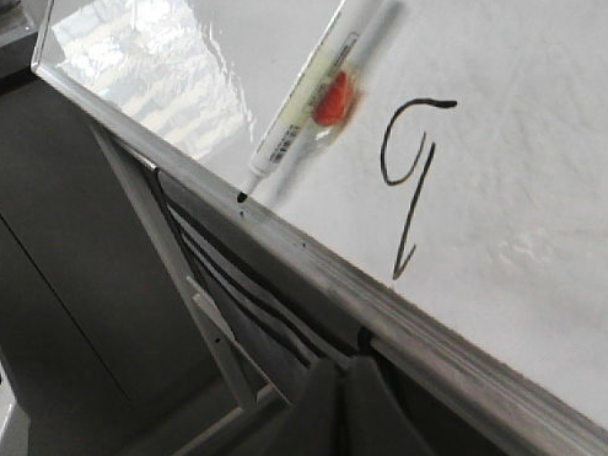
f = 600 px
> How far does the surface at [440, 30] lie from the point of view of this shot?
The depth of the surface at [440, 30] is 26.2 cm.
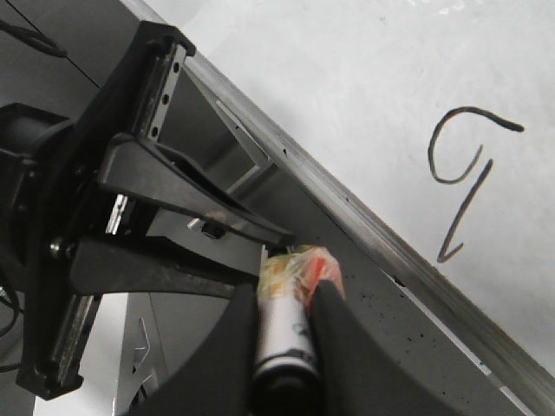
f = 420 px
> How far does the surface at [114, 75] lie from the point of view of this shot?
The depth of the surface at [114, 75] is 17.6 cm.
